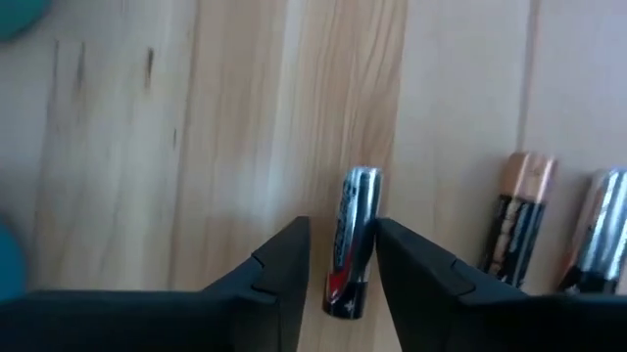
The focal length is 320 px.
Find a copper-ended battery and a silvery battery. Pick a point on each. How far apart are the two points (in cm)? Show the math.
Copper-ended battery: at (518, 227), depth ≈ 10.0 cm
Silvery battery: at (350, 238), depth ≈ 10.1 cm
Offset in the image plane ≈ 5.4 cm
Depth offset = 10.1 - 10.0 = 0.1 cm
Total distance = √(offset in the image plane² + depth offset²) = √(5.4² + 0.1²) = 5.4 cm
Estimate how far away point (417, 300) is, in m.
0.073
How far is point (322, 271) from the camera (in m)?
0.113
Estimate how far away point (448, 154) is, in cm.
11.3
